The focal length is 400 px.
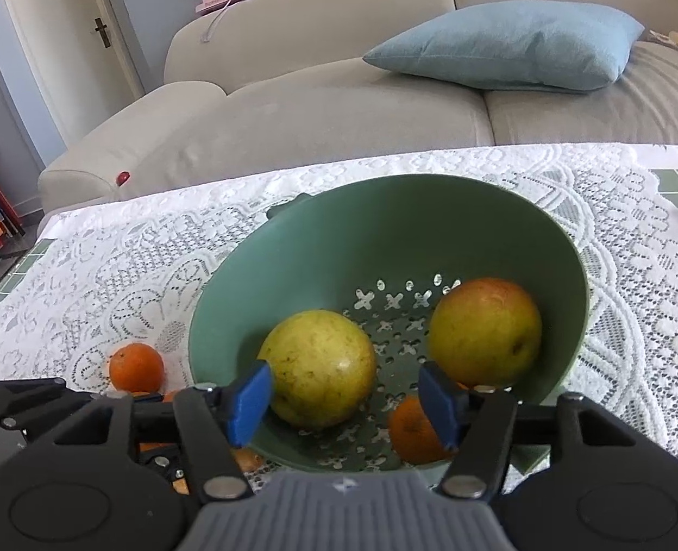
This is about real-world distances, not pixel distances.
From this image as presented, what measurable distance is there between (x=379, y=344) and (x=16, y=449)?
0.223m

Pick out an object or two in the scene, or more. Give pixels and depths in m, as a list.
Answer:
- beige sofa (324, 108): 0.652 m
- green colander bowl (564, 255): 0.177 m
- reddish-yellow apple (485, 332): 0.182 m
- small orange (415, 431): 0.163 m
- yellow-green fruit (322, 370): 0.195 m
- blue cushion (504, 45): 0.502 m

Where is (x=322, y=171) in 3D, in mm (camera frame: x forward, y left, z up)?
(487, 20, 126)

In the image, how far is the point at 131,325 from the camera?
35.3 centimetres

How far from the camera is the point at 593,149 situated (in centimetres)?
38.1

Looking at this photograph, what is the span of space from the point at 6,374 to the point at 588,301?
54.8 centimetres

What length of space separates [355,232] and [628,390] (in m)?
0.203

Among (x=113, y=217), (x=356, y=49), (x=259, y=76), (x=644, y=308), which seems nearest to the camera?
(x=644, y=308)

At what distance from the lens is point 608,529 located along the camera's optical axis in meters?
0.040

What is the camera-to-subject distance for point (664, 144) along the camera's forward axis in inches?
15.28

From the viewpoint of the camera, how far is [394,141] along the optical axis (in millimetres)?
527

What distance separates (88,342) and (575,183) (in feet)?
1.664

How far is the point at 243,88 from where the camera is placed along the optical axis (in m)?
1.053

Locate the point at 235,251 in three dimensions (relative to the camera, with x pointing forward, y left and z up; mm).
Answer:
(241, 62, 15)

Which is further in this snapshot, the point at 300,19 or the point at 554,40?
the point at 300,19

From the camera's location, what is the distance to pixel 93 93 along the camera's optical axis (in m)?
2.218

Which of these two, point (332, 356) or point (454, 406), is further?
point (332, 356)

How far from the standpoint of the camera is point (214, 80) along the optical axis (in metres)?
1.179
